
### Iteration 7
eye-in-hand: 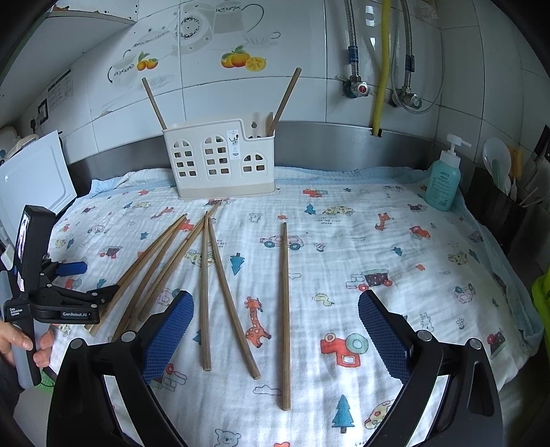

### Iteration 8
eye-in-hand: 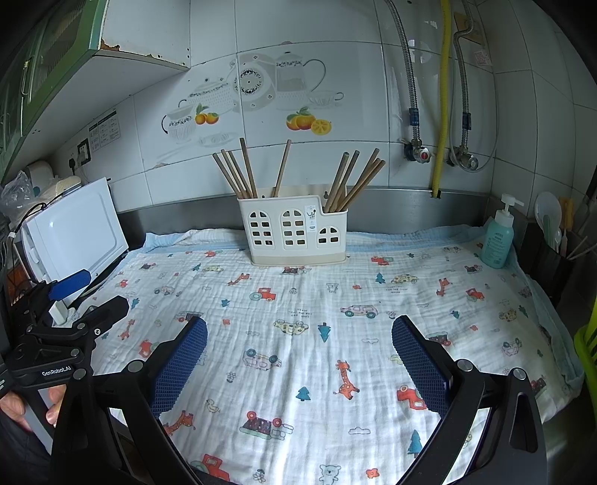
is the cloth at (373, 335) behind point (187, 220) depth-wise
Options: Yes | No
No
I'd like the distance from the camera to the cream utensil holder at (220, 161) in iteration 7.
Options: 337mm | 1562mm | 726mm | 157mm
337mm
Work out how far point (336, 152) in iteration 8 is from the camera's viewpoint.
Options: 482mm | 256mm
482mm
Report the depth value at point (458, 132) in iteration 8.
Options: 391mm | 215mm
391mm
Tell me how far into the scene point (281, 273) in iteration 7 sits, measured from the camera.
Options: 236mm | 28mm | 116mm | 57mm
236mm
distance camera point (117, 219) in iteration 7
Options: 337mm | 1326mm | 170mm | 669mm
337mm
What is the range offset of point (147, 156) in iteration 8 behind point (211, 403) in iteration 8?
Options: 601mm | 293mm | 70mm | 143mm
293mm
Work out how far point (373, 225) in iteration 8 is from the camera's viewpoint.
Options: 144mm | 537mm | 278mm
537mm
